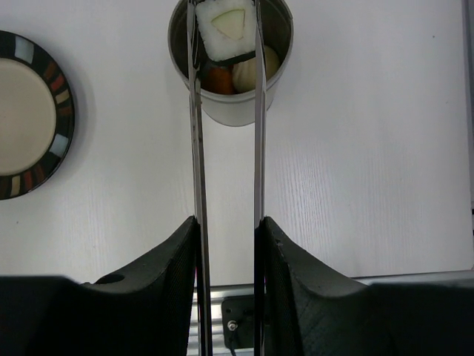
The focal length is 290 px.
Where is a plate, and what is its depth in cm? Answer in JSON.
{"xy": [37, 103], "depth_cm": 39.1}
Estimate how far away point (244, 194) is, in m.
0.398
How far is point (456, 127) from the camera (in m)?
0.388
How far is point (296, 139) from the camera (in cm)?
39.4
